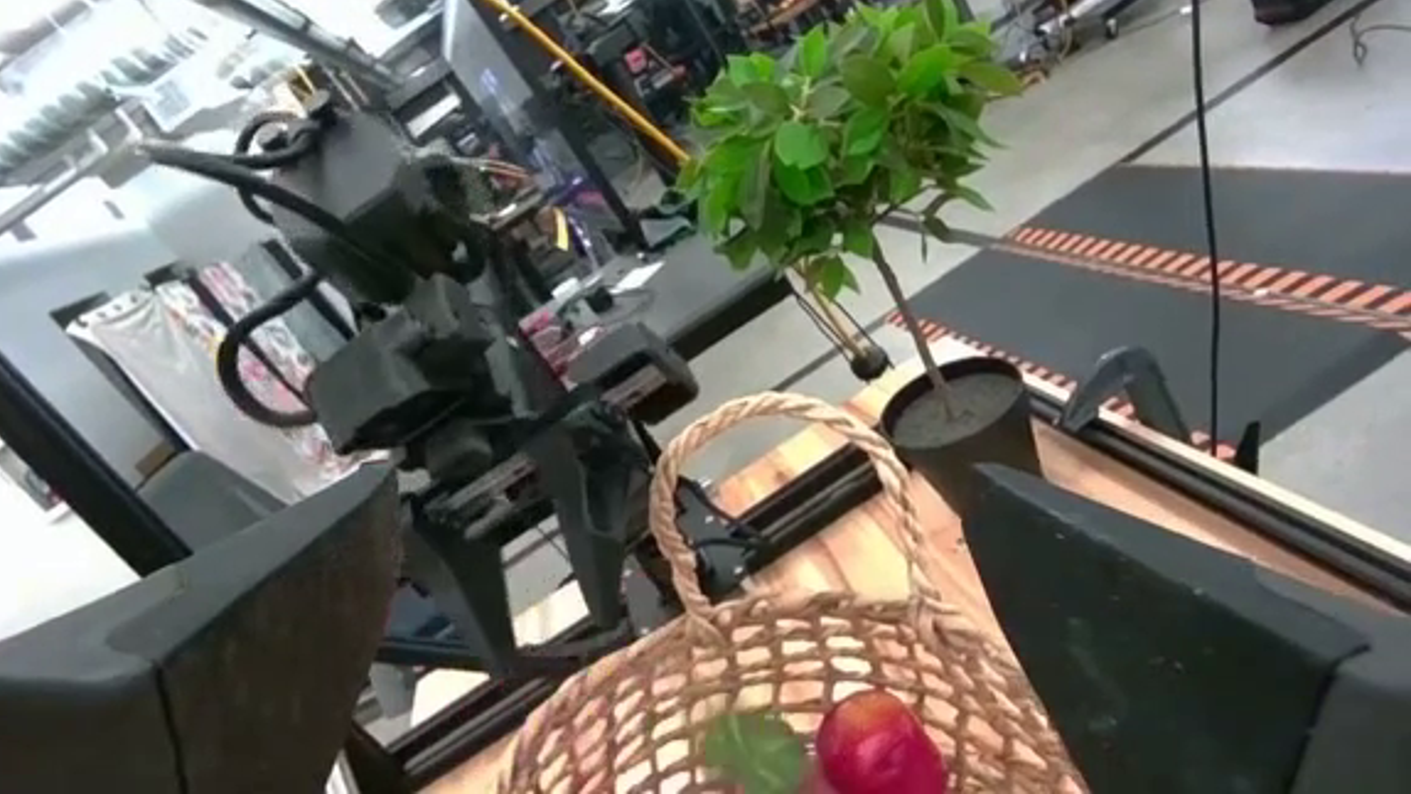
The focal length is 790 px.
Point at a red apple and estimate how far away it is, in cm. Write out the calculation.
Pixel: (881, 758)
Edge pixels: (817, 742), (930, 742)
Span in pixels = 930 - 817 = 113 px
Real span: about 5.7 cm
Depth = focal length * real span / span in pixels = 790 * 5.7 / 113 = 39.8 cm
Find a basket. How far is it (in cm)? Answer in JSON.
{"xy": [778, 655], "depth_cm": 43.7}
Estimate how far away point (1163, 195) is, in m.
2.60
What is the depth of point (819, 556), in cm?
75.1
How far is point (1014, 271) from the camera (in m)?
2.74
